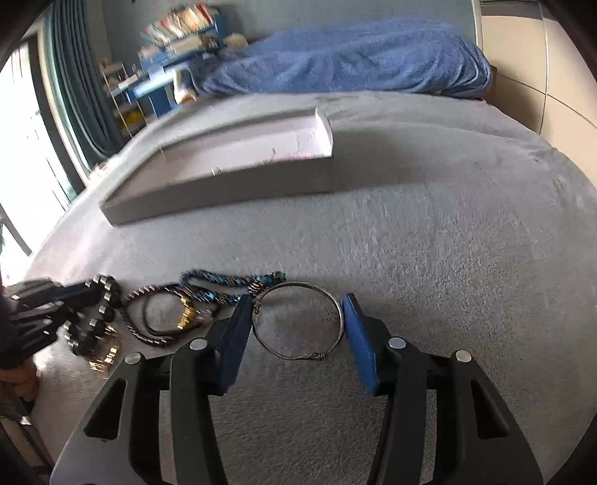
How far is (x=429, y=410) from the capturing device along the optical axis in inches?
2.88

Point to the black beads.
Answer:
(101, 299)

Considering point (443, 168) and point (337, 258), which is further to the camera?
point (443, 168)

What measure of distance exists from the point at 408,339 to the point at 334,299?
0.048 m

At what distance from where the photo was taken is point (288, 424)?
0.083 meters

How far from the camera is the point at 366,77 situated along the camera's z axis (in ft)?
2.159

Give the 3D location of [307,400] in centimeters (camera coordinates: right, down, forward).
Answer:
(0.6, 7.4, 9.1)

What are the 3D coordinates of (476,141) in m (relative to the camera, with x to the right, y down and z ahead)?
(0.311, -0.177, 0.273)

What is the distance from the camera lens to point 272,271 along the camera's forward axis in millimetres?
152

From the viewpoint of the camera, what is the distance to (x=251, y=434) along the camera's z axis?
80 mm

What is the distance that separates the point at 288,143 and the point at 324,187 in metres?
0.141

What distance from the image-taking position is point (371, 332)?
0.082 metres

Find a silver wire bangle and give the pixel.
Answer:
[299, 284]

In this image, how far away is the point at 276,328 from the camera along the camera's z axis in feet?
0.400

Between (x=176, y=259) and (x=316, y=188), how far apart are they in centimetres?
13.7

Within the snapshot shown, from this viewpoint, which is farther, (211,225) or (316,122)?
(316,122)

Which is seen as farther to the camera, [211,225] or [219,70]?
[219,70]

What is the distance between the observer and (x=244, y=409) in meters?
0.090

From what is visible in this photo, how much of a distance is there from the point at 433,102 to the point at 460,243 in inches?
24.29
